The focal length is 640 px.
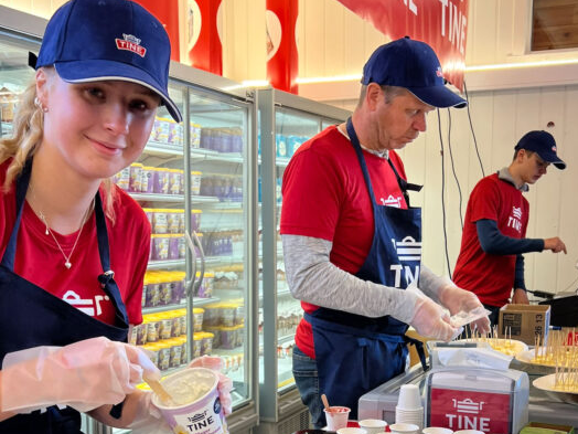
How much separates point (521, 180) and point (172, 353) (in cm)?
249

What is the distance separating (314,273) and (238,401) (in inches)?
102

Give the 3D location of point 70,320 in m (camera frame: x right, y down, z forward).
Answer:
(-0.42, 0.20, 1.23)

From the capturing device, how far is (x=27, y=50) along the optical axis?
2818mm

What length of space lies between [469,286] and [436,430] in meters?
2.65

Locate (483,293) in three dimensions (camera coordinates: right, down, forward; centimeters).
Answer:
(124, 49, 404)

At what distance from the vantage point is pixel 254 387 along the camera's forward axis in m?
4.37

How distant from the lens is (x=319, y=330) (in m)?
2.13

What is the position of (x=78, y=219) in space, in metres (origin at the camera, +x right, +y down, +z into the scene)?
(-0.43, 0.00, 1.34)

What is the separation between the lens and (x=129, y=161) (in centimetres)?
124

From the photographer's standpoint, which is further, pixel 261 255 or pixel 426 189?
pixel 426 189

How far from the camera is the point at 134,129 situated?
1241 mm

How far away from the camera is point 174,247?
4004 mm

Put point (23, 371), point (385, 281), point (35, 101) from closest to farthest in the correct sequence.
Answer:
point (23, 371) → point (35, 101) → point (385, 281)

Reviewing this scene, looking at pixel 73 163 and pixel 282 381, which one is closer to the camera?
pixel 73 163

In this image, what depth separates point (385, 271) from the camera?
7.13 ft

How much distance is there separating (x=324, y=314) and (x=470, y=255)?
86.4 inches

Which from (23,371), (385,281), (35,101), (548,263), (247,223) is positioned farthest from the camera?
(548,263)

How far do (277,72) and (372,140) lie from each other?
2.83 meters

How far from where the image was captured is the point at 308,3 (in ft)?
19.1

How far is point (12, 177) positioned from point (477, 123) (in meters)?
4.70

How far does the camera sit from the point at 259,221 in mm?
4372

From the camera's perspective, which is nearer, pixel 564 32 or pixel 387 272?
pixel 387 272
